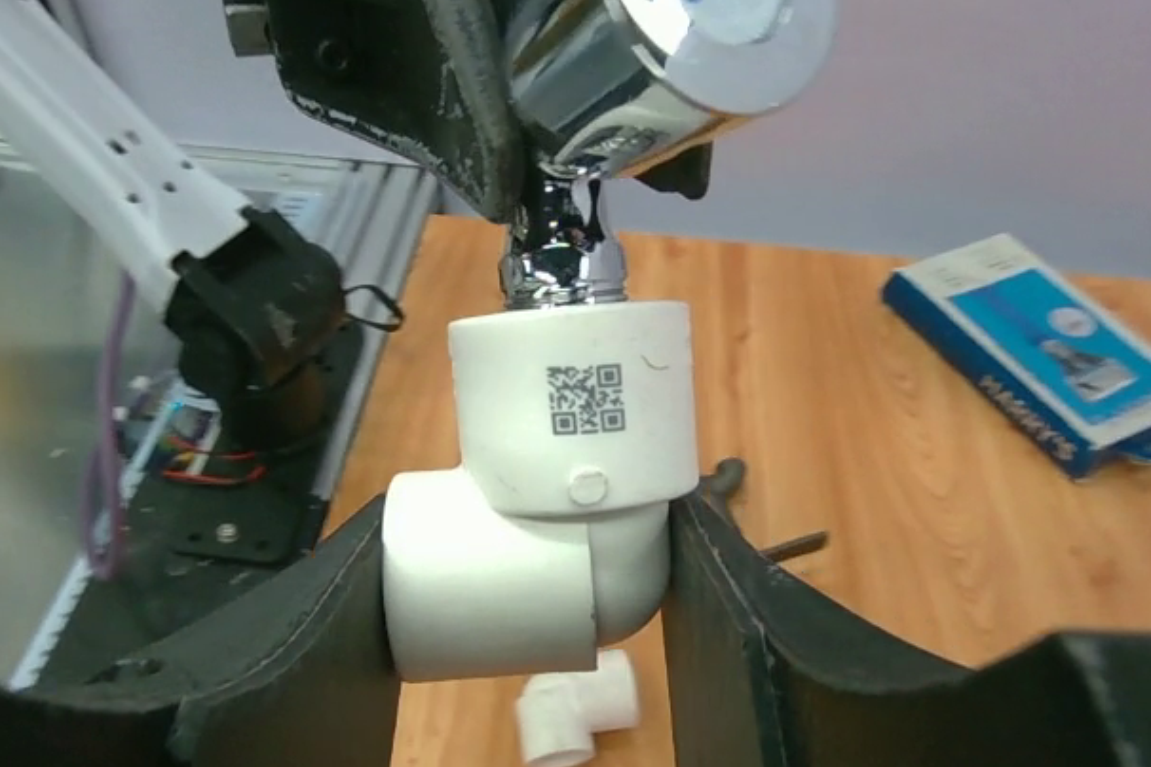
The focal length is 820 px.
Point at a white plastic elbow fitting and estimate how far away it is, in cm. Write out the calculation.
Position in the image: (523, 534)
Opposite edges: (529, 311), (548, 671)
Apparent size = sqrt((548 - 529)^2 + (671 - 311)^2) = 361 px
Actual size ≈ 5.5 cm
Distance = focal length * actual size / apparent size = 820 * 5.5 / 361 = 12.5 cm
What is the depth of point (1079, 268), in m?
0.709
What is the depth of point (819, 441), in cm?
53.6
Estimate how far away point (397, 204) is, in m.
0.690
